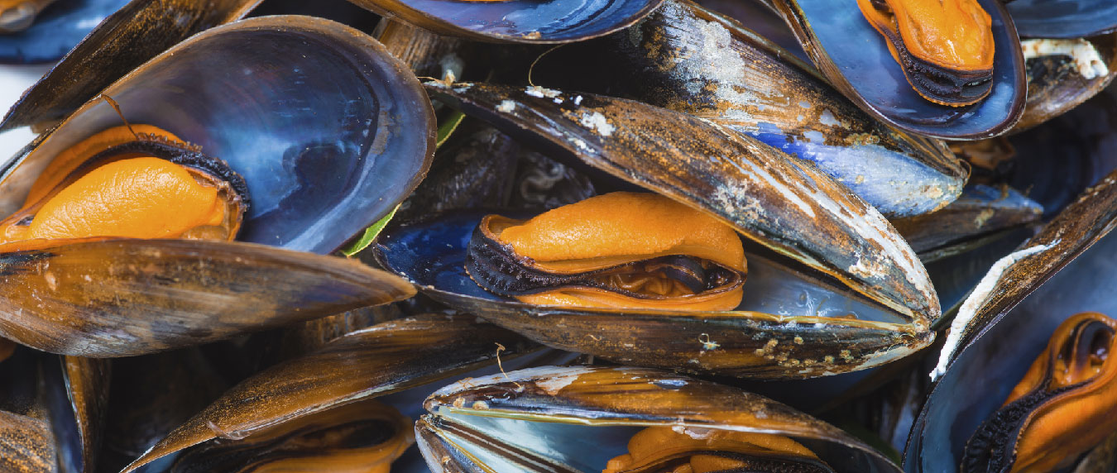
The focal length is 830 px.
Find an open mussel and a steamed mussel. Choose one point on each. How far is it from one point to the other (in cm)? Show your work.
Open mussel: pixel (728, 186), depth ≈ 8.7 cm
Steamed mussel: pixel (611, 256), depth ≈ 9.9 cm
Gap in the image plane ≈ 1.4 cm
Depth gap = 9.9 - 8.7 = 1.2 cm
Distance = √(gap in the image plane² + depth gap²) = √(1.4² + 1.2²) = 1.8 cm
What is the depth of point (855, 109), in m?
0.103
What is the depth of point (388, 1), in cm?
8.9
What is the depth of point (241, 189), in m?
0.103
